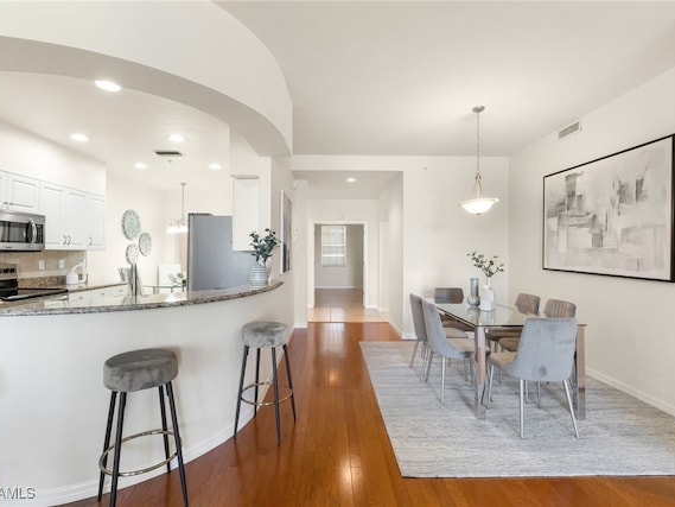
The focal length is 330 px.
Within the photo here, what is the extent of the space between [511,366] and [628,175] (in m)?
2.14

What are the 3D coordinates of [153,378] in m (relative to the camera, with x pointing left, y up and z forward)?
(0.94, -0.63, 1.64)

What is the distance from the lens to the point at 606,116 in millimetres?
3286

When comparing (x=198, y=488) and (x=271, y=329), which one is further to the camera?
(x=271, y=329)

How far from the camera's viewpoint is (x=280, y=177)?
390cm

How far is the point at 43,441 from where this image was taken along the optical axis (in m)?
1.66

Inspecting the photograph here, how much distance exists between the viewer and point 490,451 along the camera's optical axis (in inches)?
85.0

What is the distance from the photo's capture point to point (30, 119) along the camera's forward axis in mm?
3036

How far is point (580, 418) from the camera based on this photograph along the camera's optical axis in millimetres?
2553

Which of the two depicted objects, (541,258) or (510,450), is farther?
(541,258)

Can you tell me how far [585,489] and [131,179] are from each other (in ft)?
22.0

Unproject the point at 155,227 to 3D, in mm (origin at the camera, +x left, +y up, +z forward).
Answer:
(3558, 512, 6313)

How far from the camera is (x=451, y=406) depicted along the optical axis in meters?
2.77

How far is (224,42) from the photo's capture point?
1.98 metres

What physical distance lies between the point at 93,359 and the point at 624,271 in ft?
13.7

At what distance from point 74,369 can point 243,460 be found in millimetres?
1123

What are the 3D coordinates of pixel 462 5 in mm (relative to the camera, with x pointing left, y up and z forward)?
(-730, 1459, 1930)

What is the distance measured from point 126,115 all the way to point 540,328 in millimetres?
3890

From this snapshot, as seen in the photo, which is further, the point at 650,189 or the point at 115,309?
the point at 650,189

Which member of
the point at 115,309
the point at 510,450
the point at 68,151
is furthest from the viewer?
the point at 68,151

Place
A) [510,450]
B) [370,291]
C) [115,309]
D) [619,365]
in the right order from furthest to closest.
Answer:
[370,291] > [619,365] > [510,450] > [115,309]

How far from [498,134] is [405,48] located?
7.56ft

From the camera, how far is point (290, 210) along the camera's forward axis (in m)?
4.62
